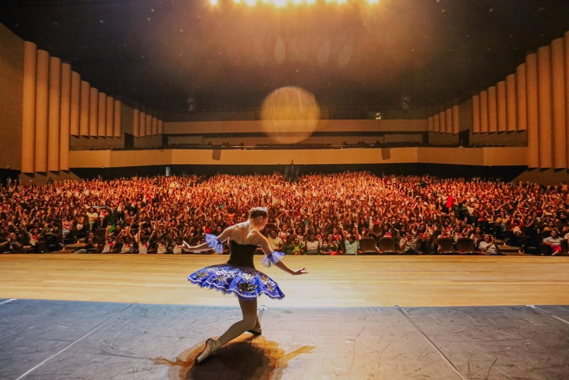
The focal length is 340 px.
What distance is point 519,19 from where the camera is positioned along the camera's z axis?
11.3 meters

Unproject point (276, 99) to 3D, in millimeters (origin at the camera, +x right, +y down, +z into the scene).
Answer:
(-572, -6861, 25781)

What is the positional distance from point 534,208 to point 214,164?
1891cm

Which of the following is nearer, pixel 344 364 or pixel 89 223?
pixel 344 364

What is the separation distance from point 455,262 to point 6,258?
741 cm

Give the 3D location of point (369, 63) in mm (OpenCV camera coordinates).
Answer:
(4012, -5999, 16016)

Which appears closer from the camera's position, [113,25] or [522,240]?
[522,240]

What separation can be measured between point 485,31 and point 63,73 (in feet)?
61.6

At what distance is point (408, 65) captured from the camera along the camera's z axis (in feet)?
53.9

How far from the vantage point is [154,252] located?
6.88 meters

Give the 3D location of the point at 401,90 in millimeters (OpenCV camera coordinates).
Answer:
(7592, -6456, 21953)

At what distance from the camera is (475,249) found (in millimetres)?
7023

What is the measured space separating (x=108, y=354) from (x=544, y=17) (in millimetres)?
14932

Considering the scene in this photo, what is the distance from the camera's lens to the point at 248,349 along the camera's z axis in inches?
105

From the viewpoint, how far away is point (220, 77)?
18797 millimetres

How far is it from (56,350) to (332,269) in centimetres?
346

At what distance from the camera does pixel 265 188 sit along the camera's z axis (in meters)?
14.2

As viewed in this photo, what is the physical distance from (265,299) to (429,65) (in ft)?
52.7

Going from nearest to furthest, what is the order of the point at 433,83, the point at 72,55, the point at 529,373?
the point at 529,373, the point at 72,55, the point at 433,83

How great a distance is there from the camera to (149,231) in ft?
23.7

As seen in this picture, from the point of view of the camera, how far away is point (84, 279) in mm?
4438

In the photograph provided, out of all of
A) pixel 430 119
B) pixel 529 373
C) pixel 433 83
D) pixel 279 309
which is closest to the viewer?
pixel 529 373
